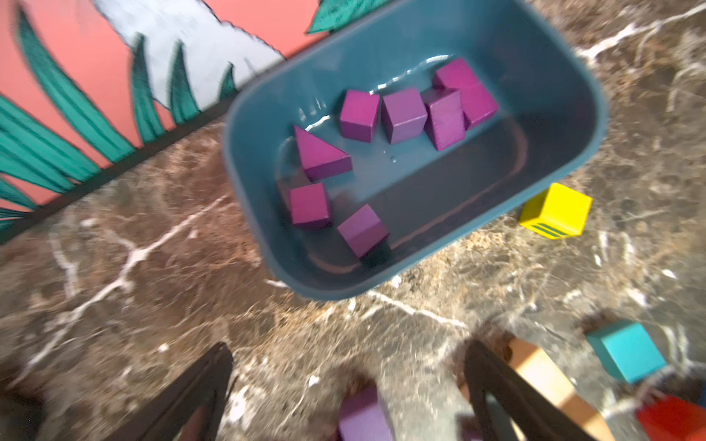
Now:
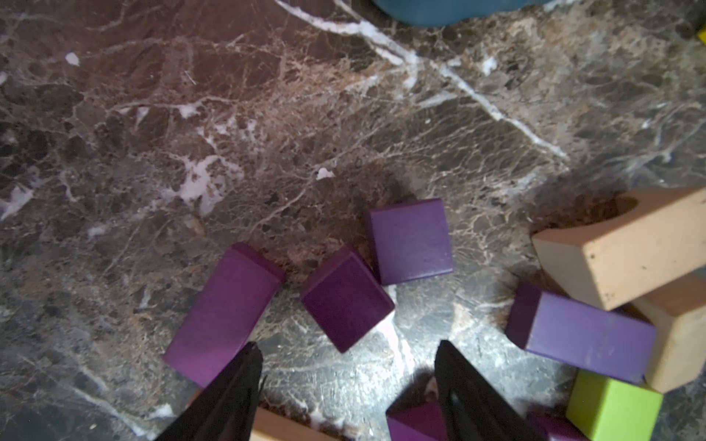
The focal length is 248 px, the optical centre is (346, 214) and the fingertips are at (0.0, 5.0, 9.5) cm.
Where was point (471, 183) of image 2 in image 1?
[407, 361]
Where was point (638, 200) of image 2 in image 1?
[512, 351]
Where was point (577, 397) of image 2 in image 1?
out of view
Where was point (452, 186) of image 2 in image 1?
[396, 366]
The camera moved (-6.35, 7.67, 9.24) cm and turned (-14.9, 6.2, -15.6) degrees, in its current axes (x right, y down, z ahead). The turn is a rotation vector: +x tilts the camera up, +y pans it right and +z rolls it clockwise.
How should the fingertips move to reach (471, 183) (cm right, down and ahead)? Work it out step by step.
In image 1: (407, 361)
Lens distortion: small
Without the rotation = (407, 361) rotated by (14.9, -6.2, 15.6) degrees = (346, 289)
Shift in x = 346 − 471 = -125 px
Pixels from centre = 346 − 346 = 0 px
Depth = (focal length × move right − pixels from centre × move ahead) / shift = (248 × (-6.35) − 0 × 9.24) / (-125) = (-1574.8 − 0) / (-125) = -1574.8 / (-125) = 12.6 cm
Right of the camera = (x − centre x) × depth / focal length = (471 − 346) × 12.6 / 248 = 6.4 cm
Down from the camera = (y − centre y) × depth / focal length = (183 − 214) × 12.6 / 248 = -1.6 cm
From the fingertips = (right, down, depth) − fingertips = (6.4, -1.6, 12.6) − (0.0, 5.0, 9.5) = (6.4, -6.6, 3.1) cm
Is that point where the fingertips would close? no
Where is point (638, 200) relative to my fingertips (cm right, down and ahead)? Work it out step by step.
In image 1: (512, 351)
Lens distortion: small
Without the rotation = (512, 351) rotated by (14.9, -6.2, 15.6) degrees = (433, 301)
Shift in x = 433 − 638 = -205 px
Pixels from centre = 433 − 346 = 87 px
Depth = (focal length × move right − pixels from centre × move ahead) / shift = (248 × (-6.35) − 87 × 9.24) / (-205) = (-1574.8 − 803.88) / (-205) = -2378.68 / (-205) = 11.6 cm
Right of the camera = (x − centre x) × depth / focal length = (638 − 346) × 11.6 / 248 = 13.7 cm
Down from the camera = (y − centre y) × depth / focal length = (200 − 214) × 11.6 / 248 = -0.7 cm
From the fingertips = (right, down, depth) − fingertips = (13.7, -0.7, 11.6) − (0.0, 5.0, 9.5) = (13.7, -5.7, 2.1) cm
Is that point where the fingertips would close? no
